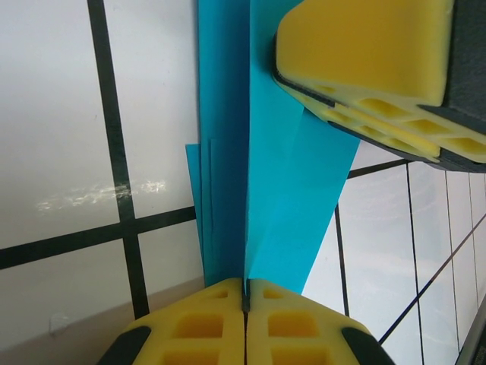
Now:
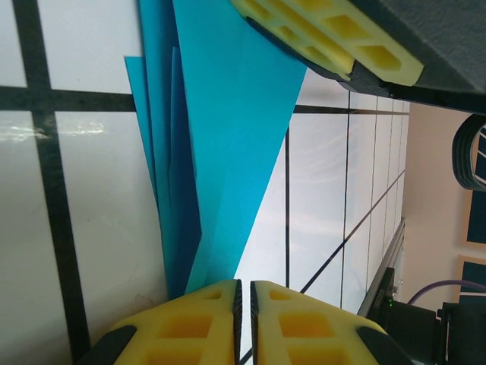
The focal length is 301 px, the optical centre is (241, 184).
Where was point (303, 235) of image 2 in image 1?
[366, 290]
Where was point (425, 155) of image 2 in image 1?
out of view
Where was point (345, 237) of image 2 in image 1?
[419, 288]
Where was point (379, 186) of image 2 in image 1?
[460, 227]
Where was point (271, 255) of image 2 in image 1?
hidden
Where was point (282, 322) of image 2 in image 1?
on the gripper
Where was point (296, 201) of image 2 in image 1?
[354, 258]
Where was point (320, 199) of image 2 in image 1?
[382, 252]
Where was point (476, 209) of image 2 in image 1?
out of view
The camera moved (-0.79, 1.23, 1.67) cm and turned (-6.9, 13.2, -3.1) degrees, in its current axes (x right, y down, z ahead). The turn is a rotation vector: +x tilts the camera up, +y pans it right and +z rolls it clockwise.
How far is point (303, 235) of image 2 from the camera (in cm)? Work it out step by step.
Same point in image 1: (366, 290)
Lens distortion: small
Corrected for the turn = (366, 290) rotated by (6.9, -13.2, 3.1) degrees = (283, 250)
Parallax in x = 283 - 303 = -20 px
Pixels from centre = 283 - 241 = 42 px
Depth = (focal length * move right - pixels from centre * move ahead) / parallax = (301 * (-0.79) - 42 * 1.67) / (-20) = (-237.79 - 70.14) / (-20) = -307.93 / (-20) = 15.4 cm
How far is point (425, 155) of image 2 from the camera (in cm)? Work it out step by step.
Same point in image 1: out of view, so can't triangulate
Estimated depth: about 58.5 cm
